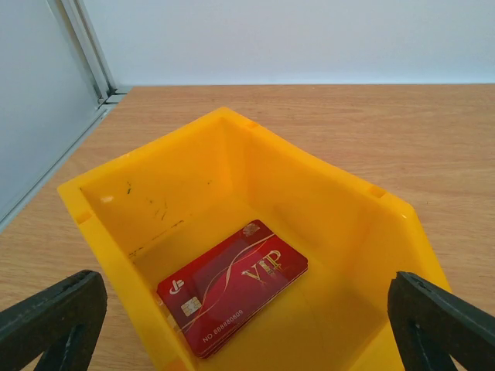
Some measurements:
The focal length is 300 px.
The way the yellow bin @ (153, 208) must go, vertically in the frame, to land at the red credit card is down.
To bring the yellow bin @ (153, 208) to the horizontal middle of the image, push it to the right.
